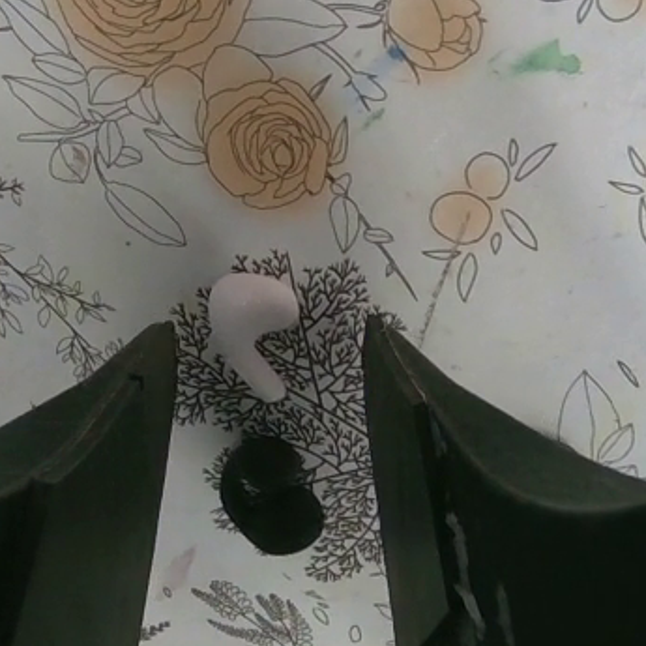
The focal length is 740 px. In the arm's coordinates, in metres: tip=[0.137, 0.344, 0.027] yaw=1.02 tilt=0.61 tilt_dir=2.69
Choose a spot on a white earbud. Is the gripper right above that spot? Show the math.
White earbud: pixel (249, 324)
Where the gripper would land: (274, 315)
Error right in the image: about -0.005 m
Error up in the image: about -0.003 m
Image right, in the arm's axes = (cos(yaw), sin(yaw)) = (cos(1.02), sin(1.02)) = (0.523, 0.852)
Image up, in the arm's axes = (-sin(yaw), cos(yaw)) = (-0.852, 0.523)
Move = error right * image right + error up * image up = -0.005 * (0.523, 0.852) + (-0.003) * (-0.852, 0.523) = (0.000, -0.006) m
Target = tip + move = (0.137, 0.344) + (0.000, -0.006) = (0.137, 0.338) m
Distance to move = sqrt(0.000^2 + (-0.006)^2) = 0.006 m
Lined up (within 0.02 m)? 0.006 < 0.02, so yes
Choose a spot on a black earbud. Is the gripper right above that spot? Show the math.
Black earbud: pixel (270, 493)
Where the gripper would land: (274, 315)
Error right in the image: about 0.000 m
Error up in the image: about -0.042 m
Image right, in the arm's axes = (cos(yaw), sin(yaw)) = (cos(1.02), sin(1.02)) = (0.523, 0.852)
Image up, in the arm's axes = (-sin(yaw), cos(yaw)) = (-0.852, 0.523)
Move = error right * image right + error up * image up = 0.000 * (0.523, 0.852) + (-0.042) * (-0.852, 0.523) = (0.036, -0.022) m
Target = tip + move = (0.137, 0.344) + (0.036, -0.022) = (0.173, 0.322) m
Distance to move = sqrt(0.036^2 + (-0.022)^2) = 0.042 m
Lined up (within 0.02 m)? 0.042 >= 0.02, so no
